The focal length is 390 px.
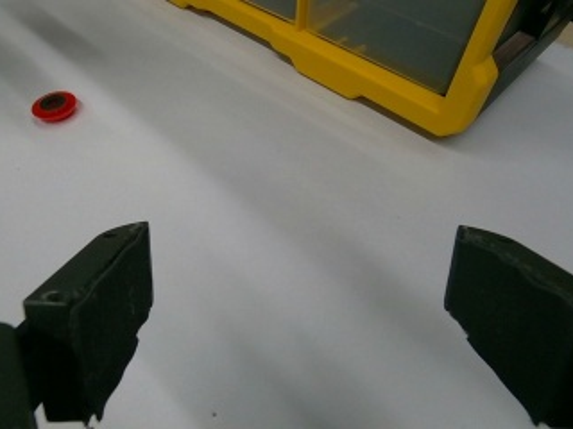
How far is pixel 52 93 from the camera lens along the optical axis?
0.260 metres

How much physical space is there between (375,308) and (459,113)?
0.124 metres

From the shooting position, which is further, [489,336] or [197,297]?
[197,297]

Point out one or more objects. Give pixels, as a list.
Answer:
- ring [52, 106]

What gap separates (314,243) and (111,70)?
21.4cm

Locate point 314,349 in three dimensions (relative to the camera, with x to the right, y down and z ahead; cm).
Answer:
(1.2, 5.9, 17.0)

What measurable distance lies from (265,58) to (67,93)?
0.148 m

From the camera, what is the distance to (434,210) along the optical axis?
21.9cm

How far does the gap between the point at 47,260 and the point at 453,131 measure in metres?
0.236

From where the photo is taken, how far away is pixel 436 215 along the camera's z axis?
0.712 feet

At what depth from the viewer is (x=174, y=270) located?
0.190 metres

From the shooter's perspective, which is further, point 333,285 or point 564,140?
point 564,140

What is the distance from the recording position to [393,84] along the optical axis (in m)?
0.247

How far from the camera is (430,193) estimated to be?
0.226 metres

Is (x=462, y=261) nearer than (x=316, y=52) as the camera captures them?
Yes

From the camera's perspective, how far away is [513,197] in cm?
22.7

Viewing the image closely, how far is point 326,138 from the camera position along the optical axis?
0.250m

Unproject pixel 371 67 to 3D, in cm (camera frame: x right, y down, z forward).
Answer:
(5.5, -9.6, 25.7)
